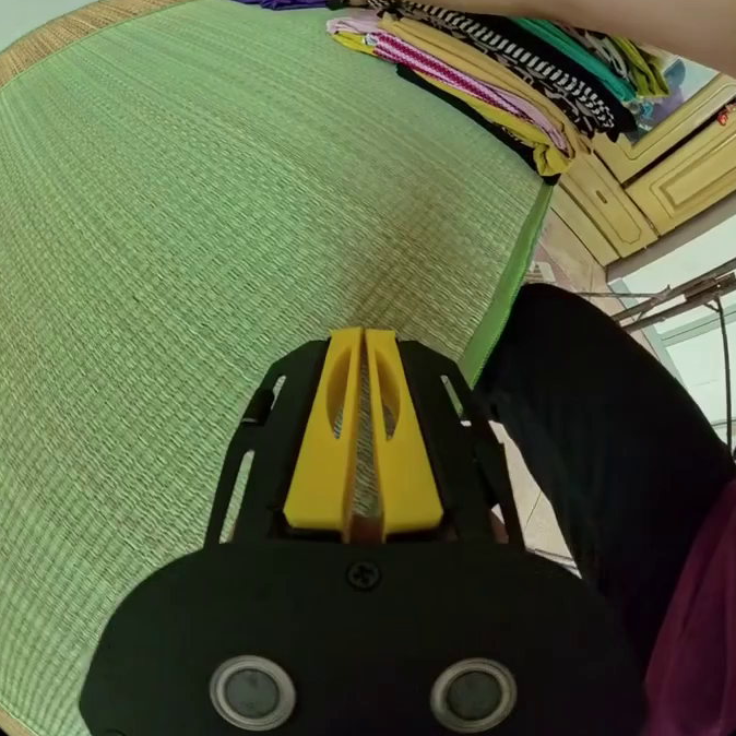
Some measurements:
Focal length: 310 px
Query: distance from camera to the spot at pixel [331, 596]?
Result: Depth: 4.7 centimetres.
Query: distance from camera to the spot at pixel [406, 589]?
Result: Depth: 4.8 centimetres.
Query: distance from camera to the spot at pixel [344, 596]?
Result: Depth: 4.7 centimetres.
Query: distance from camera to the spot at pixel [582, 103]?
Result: Depth: 26.1 centimetres.
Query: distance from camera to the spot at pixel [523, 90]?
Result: Depth: 29.0 centimetres.
